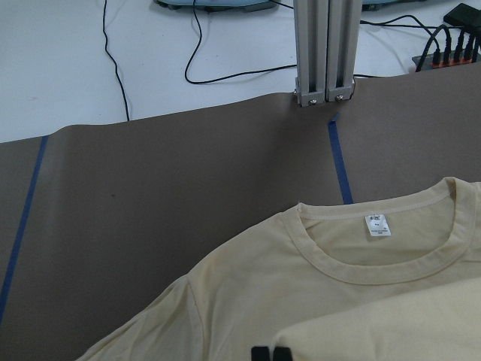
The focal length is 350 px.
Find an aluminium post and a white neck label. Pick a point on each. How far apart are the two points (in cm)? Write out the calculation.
Aluminium post: pixel (325, 49), depth ≈ 36.8 cm
White neck label: pixel (377, 224), depth ≈ 35.4 cm
Gap in the image plane ≈ 19.0 cm
Depth gap = 36.8 - 35.4 = 1.4 cm
Straight-line distance = √(gap in the image plane² + depth gap²) = √(19.0² + 1.4²) = 19.1 cm
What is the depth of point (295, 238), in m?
0.359
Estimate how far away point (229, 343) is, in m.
0.327
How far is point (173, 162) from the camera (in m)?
0.441
